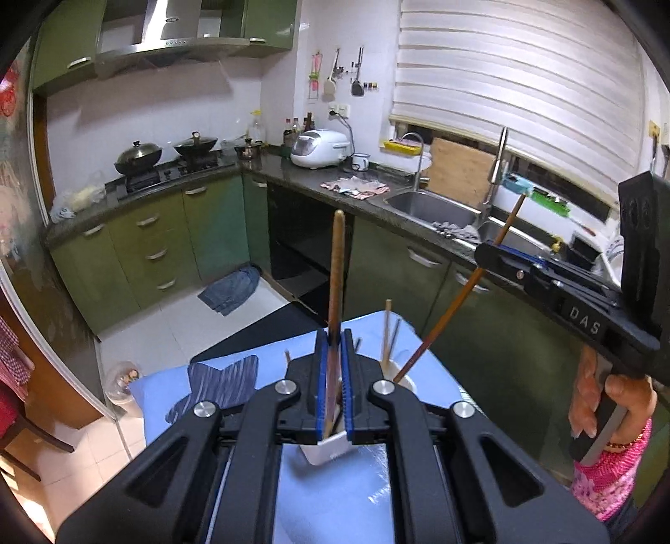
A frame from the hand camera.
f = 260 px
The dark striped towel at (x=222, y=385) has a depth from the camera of 41.5 centimeters.
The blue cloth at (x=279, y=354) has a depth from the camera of 49.0 centimeters.
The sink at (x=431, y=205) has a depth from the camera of 101.9 centimeters.
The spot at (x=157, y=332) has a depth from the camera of 131.2 centimeters.
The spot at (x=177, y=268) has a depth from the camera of 141.4 centimeters.
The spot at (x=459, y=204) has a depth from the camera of 107.6 centimeters.
